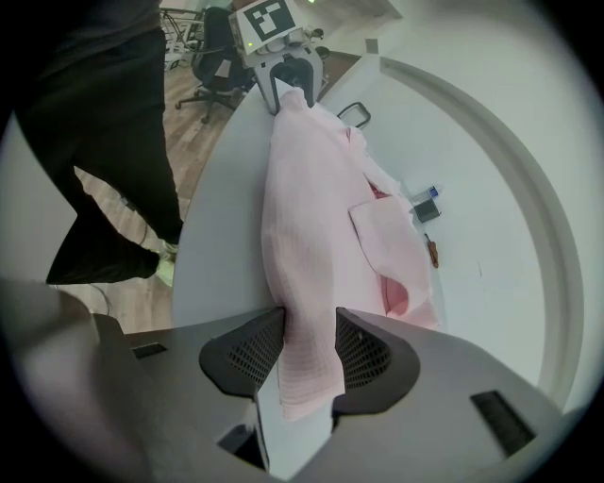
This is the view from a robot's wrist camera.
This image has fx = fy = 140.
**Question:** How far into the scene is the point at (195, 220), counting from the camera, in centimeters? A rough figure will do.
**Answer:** Maybe 9 cm.

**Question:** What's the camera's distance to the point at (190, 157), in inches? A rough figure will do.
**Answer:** 30 in.

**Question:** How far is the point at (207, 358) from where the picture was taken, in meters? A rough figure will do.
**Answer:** About 0.04 m.

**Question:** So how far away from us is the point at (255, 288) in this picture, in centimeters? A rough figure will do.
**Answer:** 10 cm.

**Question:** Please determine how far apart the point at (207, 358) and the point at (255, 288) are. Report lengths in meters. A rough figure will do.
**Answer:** It's about 0.06 m.

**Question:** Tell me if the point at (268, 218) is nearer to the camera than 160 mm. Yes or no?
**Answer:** Yes.

